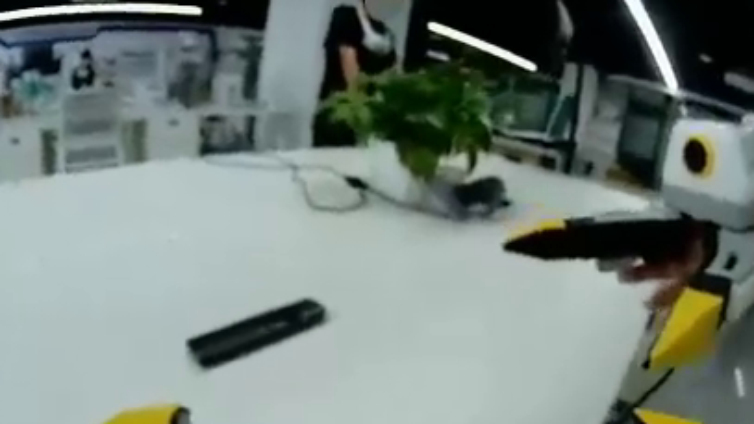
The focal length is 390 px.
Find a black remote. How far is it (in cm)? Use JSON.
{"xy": [217, 347], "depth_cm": 31.6}
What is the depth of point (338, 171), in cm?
106.9
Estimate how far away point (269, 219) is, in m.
0.666
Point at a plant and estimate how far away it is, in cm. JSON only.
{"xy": [432, 112], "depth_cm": 73.1}
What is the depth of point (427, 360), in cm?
36.7
